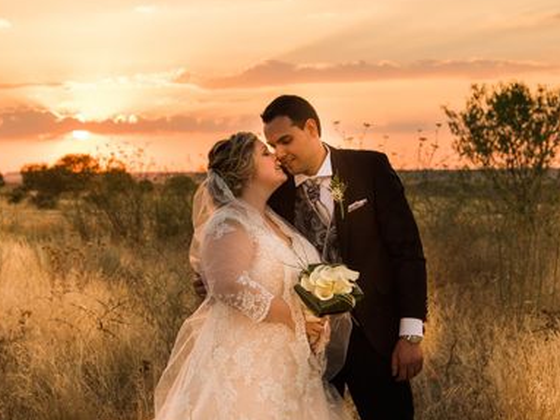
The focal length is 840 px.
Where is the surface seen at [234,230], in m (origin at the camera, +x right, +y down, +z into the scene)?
(-0.20, 0.09, 3.68)

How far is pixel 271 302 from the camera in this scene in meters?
3.59

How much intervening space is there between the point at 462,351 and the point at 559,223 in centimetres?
238

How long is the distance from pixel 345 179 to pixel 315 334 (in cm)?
72

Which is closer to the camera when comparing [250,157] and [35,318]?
[250,157]

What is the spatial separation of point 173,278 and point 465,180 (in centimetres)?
389

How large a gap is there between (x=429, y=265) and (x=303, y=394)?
6.23m

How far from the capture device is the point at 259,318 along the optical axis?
3572mm

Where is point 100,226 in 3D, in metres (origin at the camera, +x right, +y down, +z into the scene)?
(-3.08, 0.28, 14.31)

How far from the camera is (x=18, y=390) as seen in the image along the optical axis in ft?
19.8

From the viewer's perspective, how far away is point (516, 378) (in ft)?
17.7

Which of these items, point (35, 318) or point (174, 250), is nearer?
point (35, 318)

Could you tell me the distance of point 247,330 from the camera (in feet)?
12.2

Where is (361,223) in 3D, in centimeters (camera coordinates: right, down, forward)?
(37, 6, 385)

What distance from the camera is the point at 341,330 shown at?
3.88 metres

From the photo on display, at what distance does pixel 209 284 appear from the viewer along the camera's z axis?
12.1 feet

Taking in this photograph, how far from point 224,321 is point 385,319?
730 mm

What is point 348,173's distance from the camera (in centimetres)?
389

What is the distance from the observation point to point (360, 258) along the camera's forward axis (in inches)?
151

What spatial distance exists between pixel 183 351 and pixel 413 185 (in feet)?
25.0

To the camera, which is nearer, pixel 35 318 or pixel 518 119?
pixel 35 318

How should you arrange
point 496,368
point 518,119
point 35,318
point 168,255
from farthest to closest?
point 518,119
point 168,255
point 35,318
point 496,368

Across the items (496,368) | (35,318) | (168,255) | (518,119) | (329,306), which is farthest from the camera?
(518,119)
